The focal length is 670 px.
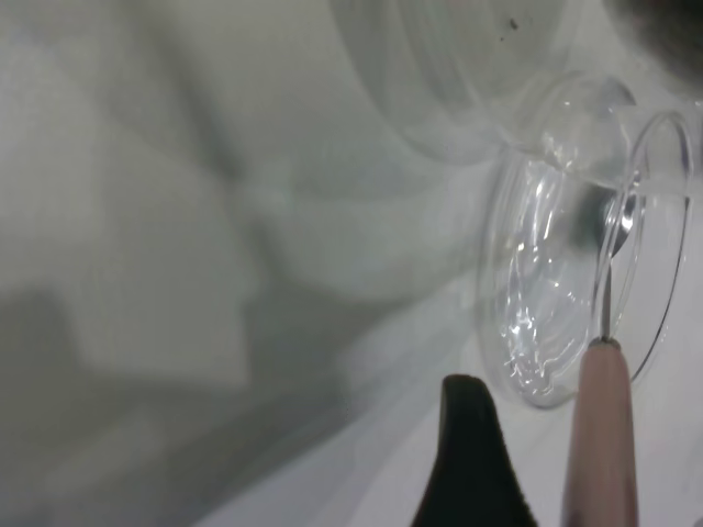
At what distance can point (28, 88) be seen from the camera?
0.09 meters

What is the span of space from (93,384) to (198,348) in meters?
0.02

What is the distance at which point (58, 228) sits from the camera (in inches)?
3.60

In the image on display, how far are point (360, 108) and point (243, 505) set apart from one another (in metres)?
0.08

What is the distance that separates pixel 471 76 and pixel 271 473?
100 mm

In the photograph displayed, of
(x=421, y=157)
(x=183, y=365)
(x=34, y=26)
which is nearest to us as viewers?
(x=34, y=26)

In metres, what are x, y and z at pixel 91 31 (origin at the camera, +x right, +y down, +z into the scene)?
(-0.036, -0.032, 0.090)

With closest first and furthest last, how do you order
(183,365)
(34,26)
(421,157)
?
1. (34,26)
2. (183,365)
3. (421,157)

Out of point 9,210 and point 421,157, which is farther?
point 421,157

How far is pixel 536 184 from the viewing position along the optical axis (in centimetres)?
19.4

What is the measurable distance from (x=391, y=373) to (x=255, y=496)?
0.04 meters

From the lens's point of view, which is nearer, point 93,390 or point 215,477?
point 93,390

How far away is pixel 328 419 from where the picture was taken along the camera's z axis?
146 mm

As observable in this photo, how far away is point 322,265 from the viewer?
135mm

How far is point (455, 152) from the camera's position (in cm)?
16.2

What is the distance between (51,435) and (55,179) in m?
0.04

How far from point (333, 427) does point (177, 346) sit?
1.96 inches

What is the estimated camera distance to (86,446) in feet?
0.33

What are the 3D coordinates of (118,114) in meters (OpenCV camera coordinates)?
(-0.034, -0.022, 0.095)

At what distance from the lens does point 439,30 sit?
14.6cm

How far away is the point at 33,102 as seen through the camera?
0.09m

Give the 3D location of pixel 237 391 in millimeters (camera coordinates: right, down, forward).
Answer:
(-22, 22, 123)

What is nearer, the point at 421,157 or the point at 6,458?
the point at 6,458
